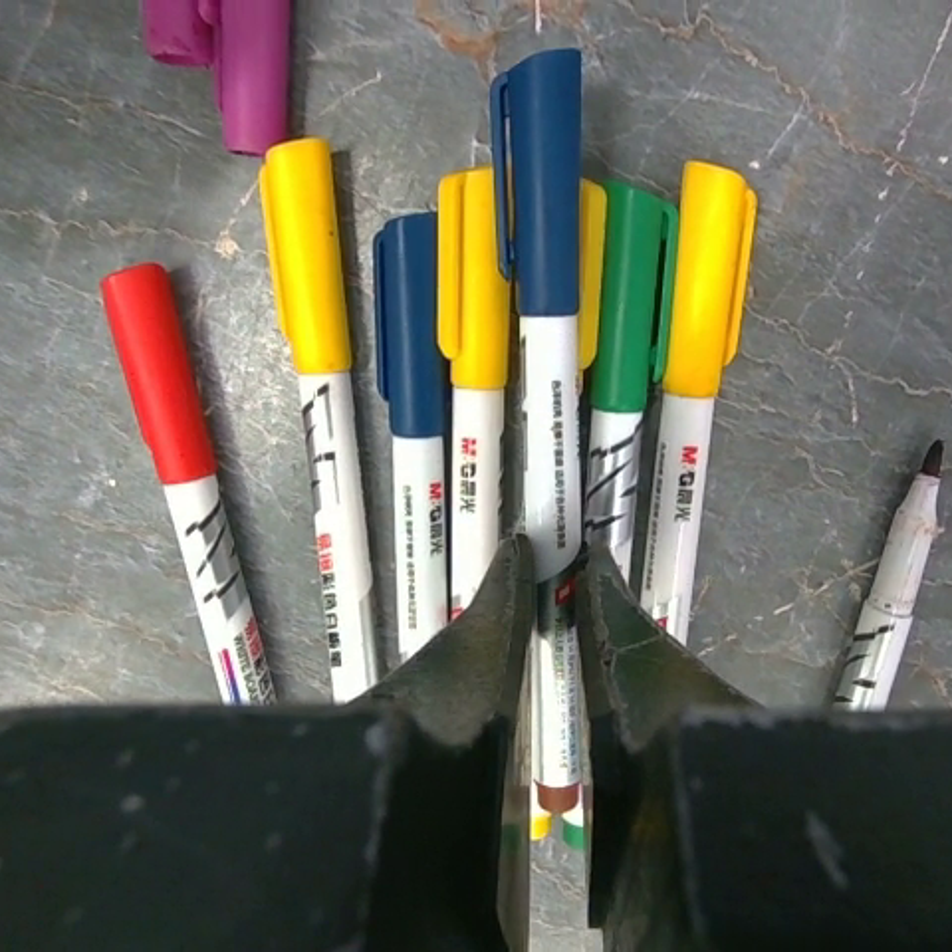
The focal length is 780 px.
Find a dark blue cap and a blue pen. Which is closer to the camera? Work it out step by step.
Dark blue cap: pixel (538, 94), depth ≈ 12.2 cm
Blue pen: pixel (411, 361), depth ≈ 14.5 cm
Comparison: 12.2 < 14.5
Closer: dark blue cap
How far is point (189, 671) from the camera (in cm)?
17.2
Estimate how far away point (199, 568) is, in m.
0.155
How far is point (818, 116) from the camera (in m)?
0.142
